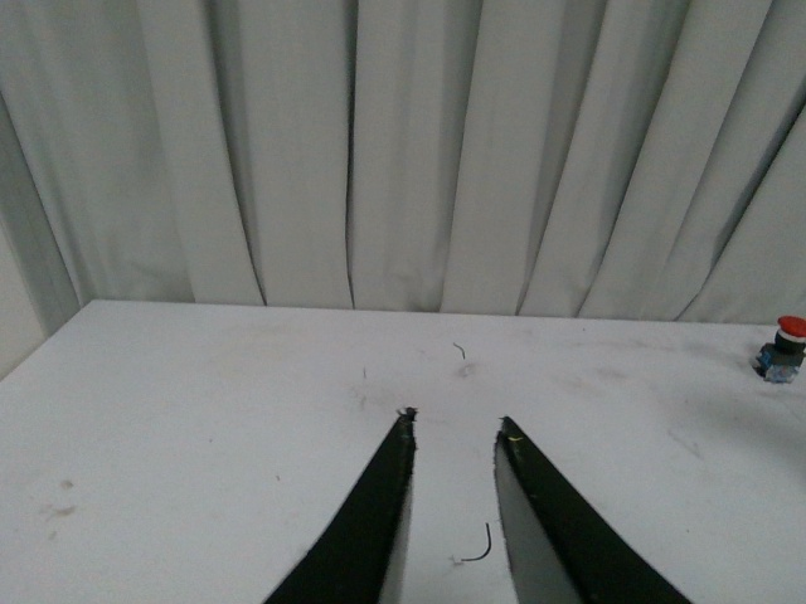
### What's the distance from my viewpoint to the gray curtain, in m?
0.565 m.

